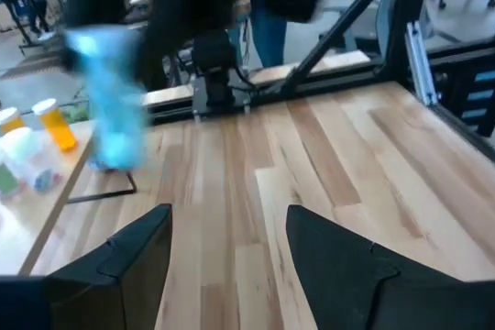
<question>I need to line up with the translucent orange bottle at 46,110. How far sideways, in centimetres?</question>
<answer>Approximately 19.5 cm left.</answer>
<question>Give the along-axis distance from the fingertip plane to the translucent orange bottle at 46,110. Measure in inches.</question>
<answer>Estimated 9.4 in.</answer>
